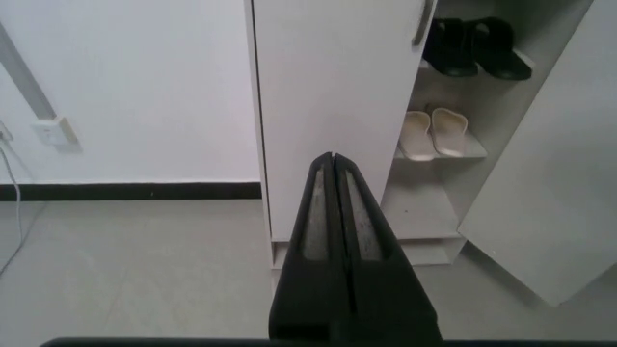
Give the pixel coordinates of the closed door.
column 333, row 87
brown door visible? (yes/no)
No
